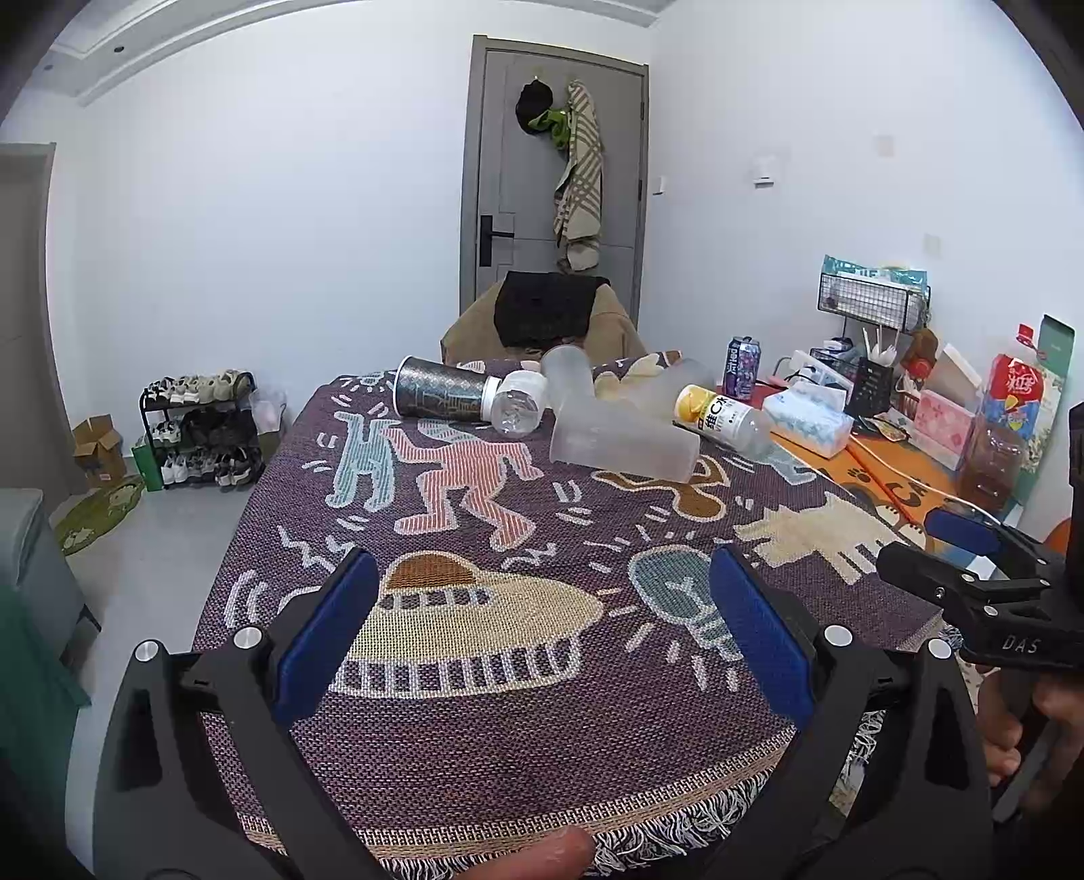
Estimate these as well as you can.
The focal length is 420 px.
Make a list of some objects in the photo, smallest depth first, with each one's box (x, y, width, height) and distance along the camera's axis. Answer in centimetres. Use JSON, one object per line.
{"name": "frosted plastic cup", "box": [550, 395, 150, 88], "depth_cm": 43.3}
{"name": "clear plastic bottle", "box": [674, 385, 100, 75], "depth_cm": 49.2}
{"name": "clear plastic bottle", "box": [490, 389, 52, 50], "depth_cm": 51.9}
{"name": "black patterned cup", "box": [392, 357, 108, 65], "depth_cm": 53.4}
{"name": "tissue pack", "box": [762, 384, 91, 74], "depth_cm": 54.4}
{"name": "frosted plastic cup", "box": [619, 358, 96, 65], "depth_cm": 56.6}
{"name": "frosted plastic cup", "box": [541, 345, 53, 69], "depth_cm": 61.8}
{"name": "black pen holder", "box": [845, 358, 49, 60], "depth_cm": 67.0}
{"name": "purple drink can", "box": [724, 336, 37, 66], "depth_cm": 69.0}

